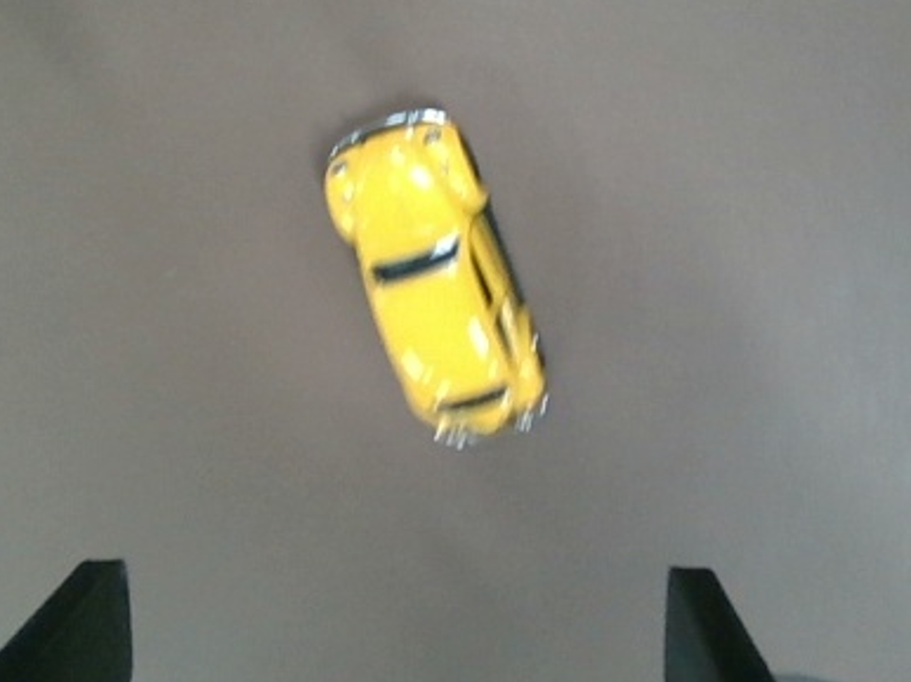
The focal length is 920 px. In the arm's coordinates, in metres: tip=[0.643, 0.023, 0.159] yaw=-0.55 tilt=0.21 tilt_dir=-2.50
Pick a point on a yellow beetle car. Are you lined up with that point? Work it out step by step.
Yellow beetle car: at (433, 279)
Going straight down, the gripper lands at: (458, 324)
Error right in the image ≈ -0.008 m
Error up in the image ≈ 0.014 m
Image right, in the arm's axes = (cos(yaw), sin(yaw)) = (cos(-0.55), sin(-0.55)) = (0.853, -0.523)
Image up, in the arm's axes = (-sin(yaw), cos(yaw)) = (0.523, 0.853)
Move = error right * image right + error up * image up = -0.008 * (0.853, -0.523) + 0.014 * (0.523, 0.853) = (0.000, 0.016) m
Goal = tip + move = (0.643, 0.023) + (0.000, 0.016) = (0.643, 0.039) m
Length of the move = sqrt(0.000^2 + 0.016^2) = 0.016 m
Lined up (within 0.02 m)? 0.016 < 0.02, so yes
